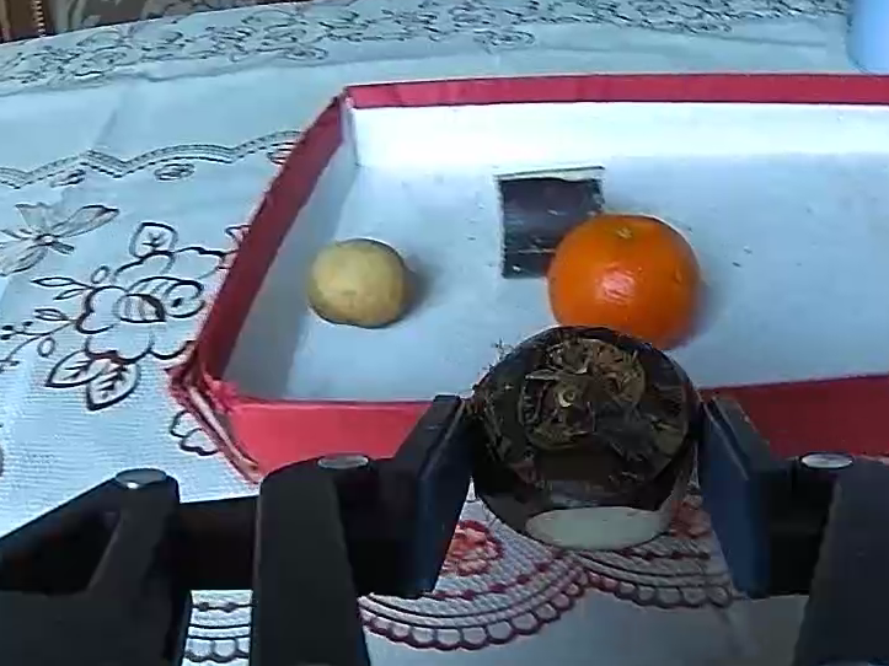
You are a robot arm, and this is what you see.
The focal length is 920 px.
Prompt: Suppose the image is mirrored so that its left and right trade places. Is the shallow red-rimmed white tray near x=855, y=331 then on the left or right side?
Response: left

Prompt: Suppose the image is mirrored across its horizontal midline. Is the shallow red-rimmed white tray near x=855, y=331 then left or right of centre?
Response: right

